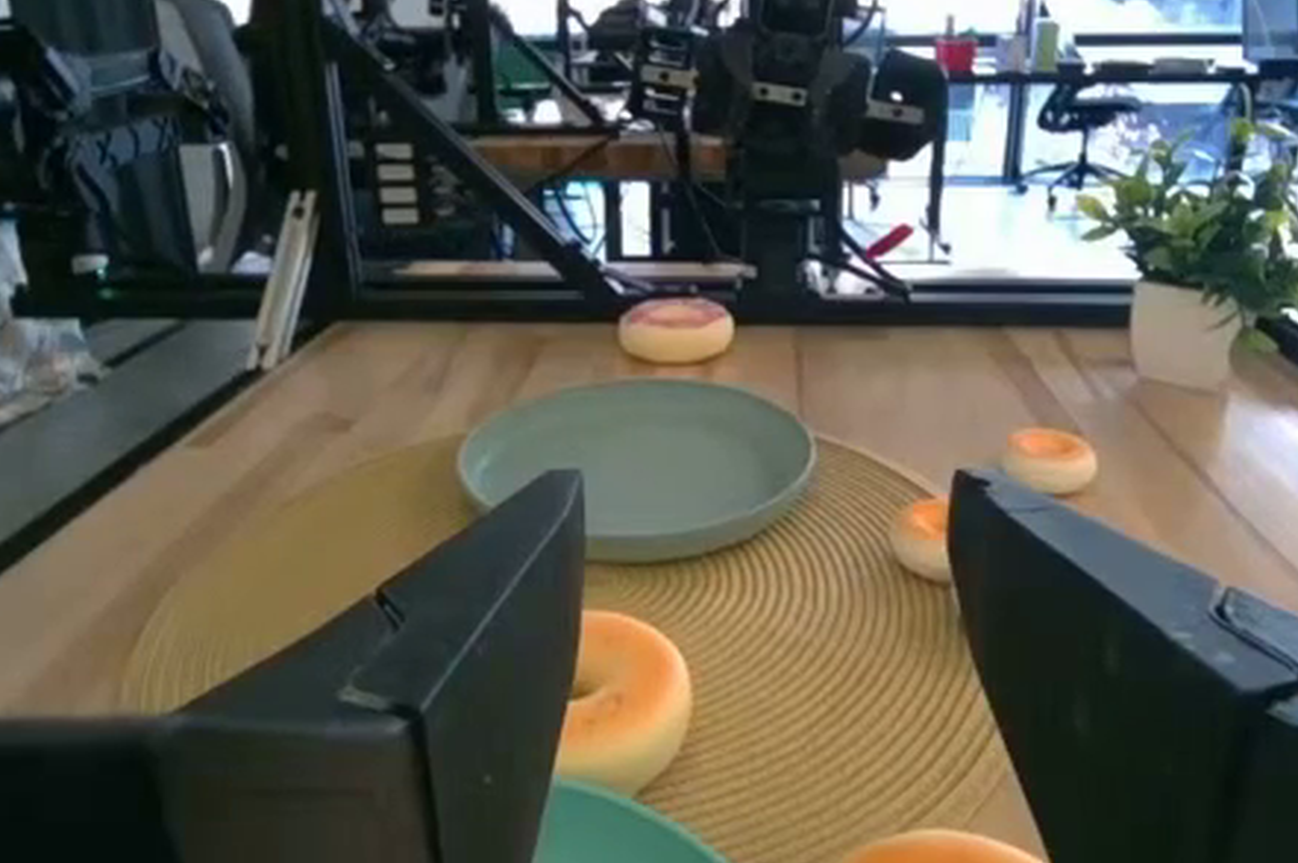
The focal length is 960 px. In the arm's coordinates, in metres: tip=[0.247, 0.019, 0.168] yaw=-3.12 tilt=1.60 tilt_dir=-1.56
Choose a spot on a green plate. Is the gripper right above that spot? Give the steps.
Green plate: pixel (615, 849)
Going straight down, the gripper lands: below the image
Offset right in the image ≈ -0.041 m
Offset up in the image ≈ 0.113 m
Image right, in the arm's axes = (cos(yaw), sin(yaw)) = (cos(-3.12), sin(-3.12)) = (-1.000, -0.022)
Image up, in the arm's axes = (-sin(yaw), cos(yaw)) = (0.022, -1.000)
Move = offset right × image right + offset up × image up = -0.041 × (-1.000, -0.022) + 0.113 × (0.022, -1.000) = (0.043, -0.112) m
Target = tip + move = (0.247, 0.019) + (0.043, -0.112) = (0.290, -0.093) m
Distance to move = √(0.043² + (-0.112)²) = 0.120 m
Lined up (within 0.02 m)? 0.120 ≥ 0.02, so no
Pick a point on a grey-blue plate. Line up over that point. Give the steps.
Grey-blue plate: pixel (691, 456)
Going straight down, the gripper lands: below the image
Offset right in the image ≈ -0.021 m
Offset up in the image ≈ 0.383 m
Image right, in the arm's axes = (cos(yaw), sin(yaw)) = (cos(-3.12), sin(-3.12)) = (-1.000, -0.022)
Image up, in the arm's axes = (-sin(yaw), cos(yaw)) = (0.022, -1.000)
Move = offset right × image right + offset up × image up = -0.021 × (-1.000, -0.022) + 0.383 × (0.022, -1.000) = (0.029, -0.383) m
Target = tip + move = (0.247, 0.019) + (0.029, -0.383) = (0.276, -0.364) m
Distance to move = √(0.029² + (-0.383)²) = 0.384 m
Lined up already (within 0.02 m)? 0.384 ≥ 0.02, so no
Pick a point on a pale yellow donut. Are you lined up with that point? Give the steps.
Pale yellow donut: pixel (1049, 462)
Going straight down, the gripper lands: below the image
Offset right in the image ≈ 0.163 m
Offset up in the image ≈ 0.348 m
Image right, in the arm's axes = (cos(yaw), sin(yaw)) = (cos(-3.12), sin(-3.12)) = (-1.000, -0.022)
Image up, in the arm's axes = (-sin(yaw), cos(yaw)) = (0.022, -1.000)
Move = offset right × image right + offset up × image up = 0.163 × (-1.000, -0.022) + 0.348 × (0.022, -1.000) = (-0.155, -0.352) m
Target = tip + move = (0.247, 0.019) + (-0.155, -0.352) = (0.092, -0.333) m
Distance to move = √((-0.155)² + (-0.352)²) = 0.385 m
Lined up (within 0.02 m)? 0.385 ≥ 0.02, so no
